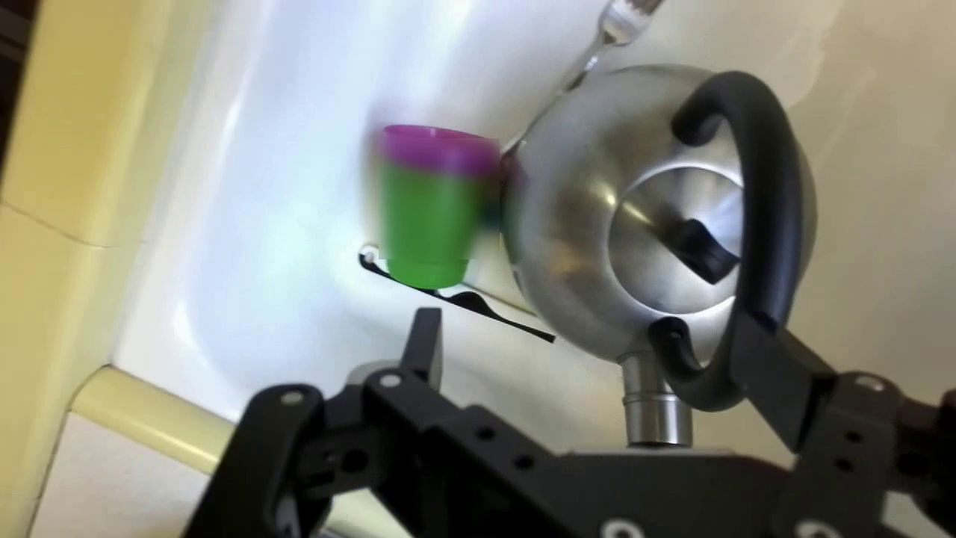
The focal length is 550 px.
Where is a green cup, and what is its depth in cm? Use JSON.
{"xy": [439, 161], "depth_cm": 33.3}
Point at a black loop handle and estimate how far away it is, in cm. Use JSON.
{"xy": [774, 217], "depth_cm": 14.9}
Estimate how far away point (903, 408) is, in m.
0.11
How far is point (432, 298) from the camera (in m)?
0.42
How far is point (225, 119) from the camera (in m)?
0.26
